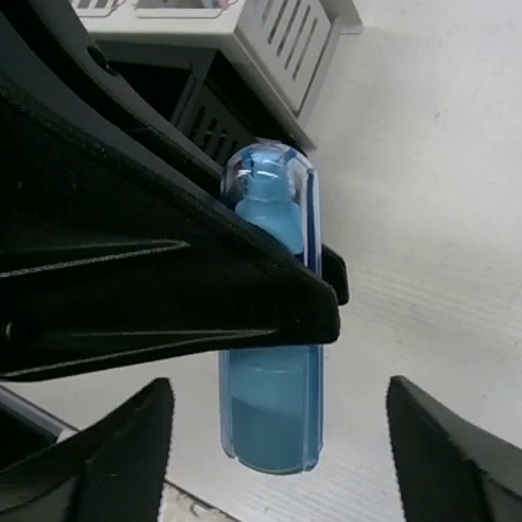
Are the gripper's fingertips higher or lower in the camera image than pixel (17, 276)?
The gripper's fingertips are lower in the camera image.
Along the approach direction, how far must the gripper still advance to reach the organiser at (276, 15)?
The forward offset of the organiser at (276, 15) from the gripper's fingertips along the approach axis is 29.1 centimetres.
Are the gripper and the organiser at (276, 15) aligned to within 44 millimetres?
Yes.
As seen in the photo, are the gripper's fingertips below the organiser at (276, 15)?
Yes.
